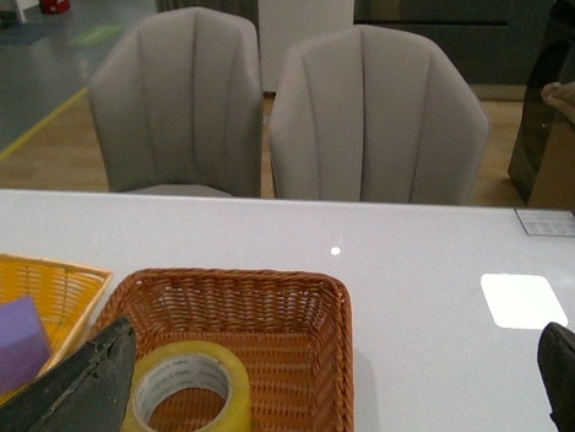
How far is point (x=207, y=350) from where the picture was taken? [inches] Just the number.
17.8
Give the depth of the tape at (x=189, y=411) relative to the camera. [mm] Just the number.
463
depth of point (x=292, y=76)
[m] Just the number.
1.015
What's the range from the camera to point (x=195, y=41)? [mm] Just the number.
1168
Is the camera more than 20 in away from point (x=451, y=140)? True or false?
True.
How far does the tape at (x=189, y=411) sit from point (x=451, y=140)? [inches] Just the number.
31.4
